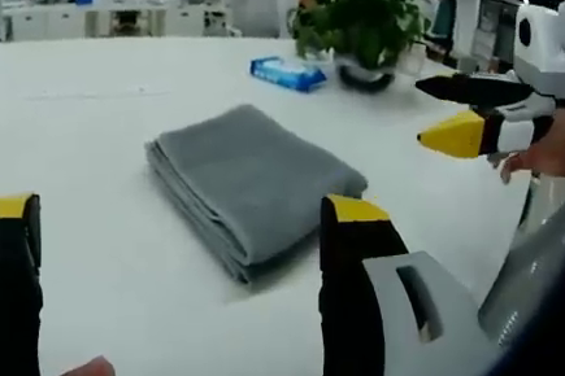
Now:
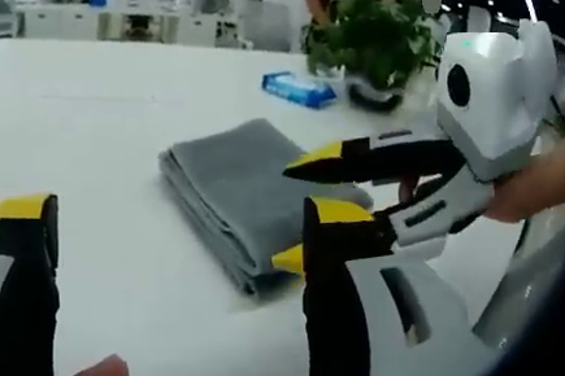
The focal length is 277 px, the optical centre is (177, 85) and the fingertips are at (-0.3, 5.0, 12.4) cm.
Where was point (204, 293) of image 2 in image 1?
[196, 284]
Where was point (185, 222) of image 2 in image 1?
[174, 212]
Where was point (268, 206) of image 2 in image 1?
[257, 194]
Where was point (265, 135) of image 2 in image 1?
[252, 120]
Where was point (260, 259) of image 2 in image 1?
[251, 248]
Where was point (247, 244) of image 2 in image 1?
[237, 233]
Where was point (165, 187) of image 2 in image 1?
[153, 178]
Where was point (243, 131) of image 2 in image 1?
[229, 118]
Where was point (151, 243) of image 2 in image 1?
[139, 235]
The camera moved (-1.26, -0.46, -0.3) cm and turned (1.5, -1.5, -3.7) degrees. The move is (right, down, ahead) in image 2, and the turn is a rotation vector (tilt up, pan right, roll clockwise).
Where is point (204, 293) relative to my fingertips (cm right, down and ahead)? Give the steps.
Match in image 1: (196, 284)
Lens distortion: too large to triangulate
Depth ≈ 16.2 cm
Right of the camera ≈ 2.0 cm
Down from the camera ≈ 15.5 cm
Offset = (right, down, depth) - fingertips = (2.0, 15.5, 16.2) - (-0.3, 5.0, 12.4) = (2.3, 10.5, 3.8) cm
Would closing now pinch that exact spot? no
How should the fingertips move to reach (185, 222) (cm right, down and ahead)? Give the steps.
Match in image 1: (174, 212)
Lens distortion: too large to triangulate
Depth ≈ 23.8 cm
Right of the camera ≈ 0.7 cm
Down from the camera ≈ 12.9 cm
Offset = (right, down, depth) - fingertips = (0.7, 12.9, 23.8) - (-0.3, 5.0, 12.4) = (1.0, 7.9, 11.4) cm
Would closing now pinch that exact spot? no
